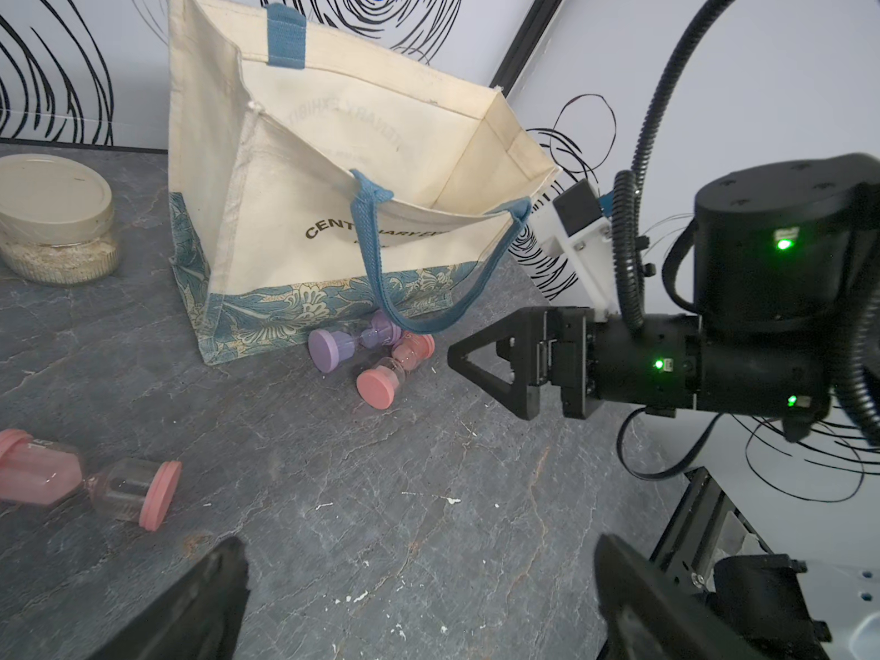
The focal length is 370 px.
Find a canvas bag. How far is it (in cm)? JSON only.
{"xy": [387, 209], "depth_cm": 27.4}
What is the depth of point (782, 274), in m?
0.163
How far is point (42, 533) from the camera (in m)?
0.243
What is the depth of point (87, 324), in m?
0.324
